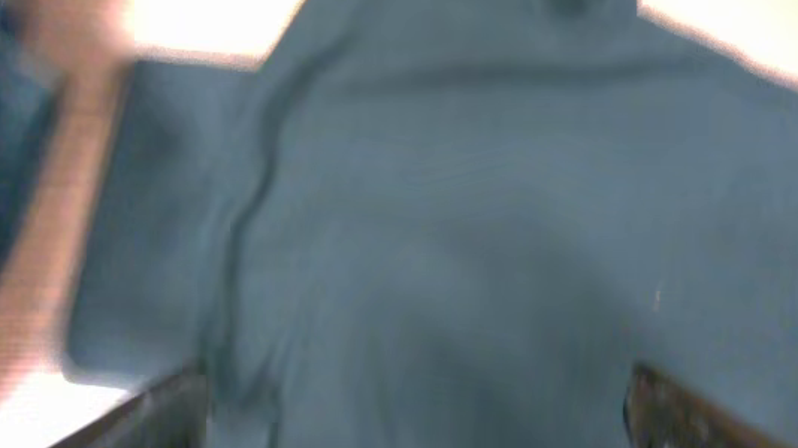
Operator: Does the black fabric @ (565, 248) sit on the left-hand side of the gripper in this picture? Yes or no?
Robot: no
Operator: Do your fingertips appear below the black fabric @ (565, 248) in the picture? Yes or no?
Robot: yes
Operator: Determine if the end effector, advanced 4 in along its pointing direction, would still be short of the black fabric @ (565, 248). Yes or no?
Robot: yes
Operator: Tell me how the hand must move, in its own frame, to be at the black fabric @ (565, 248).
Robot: right: 3.6 in, down: 3.3 in, forward: 7.9 in
